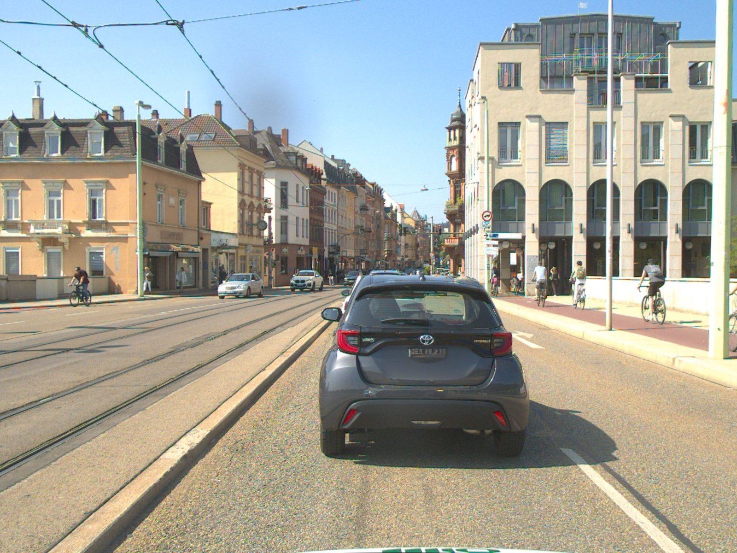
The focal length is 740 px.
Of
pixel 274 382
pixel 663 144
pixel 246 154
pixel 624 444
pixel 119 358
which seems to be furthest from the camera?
pixel 246 154

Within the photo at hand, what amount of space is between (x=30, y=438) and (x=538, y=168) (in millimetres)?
40774

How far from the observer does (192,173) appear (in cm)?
5675

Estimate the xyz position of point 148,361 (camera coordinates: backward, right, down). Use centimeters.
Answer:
(-1255, -366, 135)

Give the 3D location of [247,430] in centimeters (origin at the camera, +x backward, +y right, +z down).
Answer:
(-725, -116, 141)

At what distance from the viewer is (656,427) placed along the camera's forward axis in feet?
24.5

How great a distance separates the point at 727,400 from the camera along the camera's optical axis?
30.2 ft

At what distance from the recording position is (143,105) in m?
43.2

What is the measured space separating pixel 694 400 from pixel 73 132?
46.6 metres

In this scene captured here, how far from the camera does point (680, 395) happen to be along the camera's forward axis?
9.55 m

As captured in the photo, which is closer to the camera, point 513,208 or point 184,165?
point 513,208

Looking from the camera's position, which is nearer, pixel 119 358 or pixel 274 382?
pixel 274 382

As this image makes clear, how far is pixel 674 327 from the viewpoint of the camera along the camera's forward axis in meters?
17.9

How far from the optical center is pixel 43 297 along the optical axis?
3973 cm

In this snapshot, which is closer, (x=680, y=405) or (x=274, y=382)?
(x=680, y=405)

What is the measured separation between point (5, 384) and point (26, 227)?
42.6 metres

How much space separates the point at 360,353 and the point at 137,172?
44.6 meters

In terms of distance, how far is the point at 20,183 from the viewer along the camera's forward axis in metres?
48.6

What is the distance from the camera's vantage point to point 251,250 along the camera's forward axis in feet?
226

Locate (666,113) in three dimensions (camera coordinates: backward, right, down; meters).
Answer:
(-43.87, 17.91, -9.34)

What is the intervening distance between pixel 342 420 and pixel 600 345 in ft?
38.0

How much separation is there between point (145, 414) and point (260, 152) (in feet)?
223

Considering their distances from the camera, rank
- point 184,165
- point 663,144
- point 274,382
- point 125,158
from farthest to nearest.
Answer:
point 184,165
point 125,158
point 663,144
point 274,382
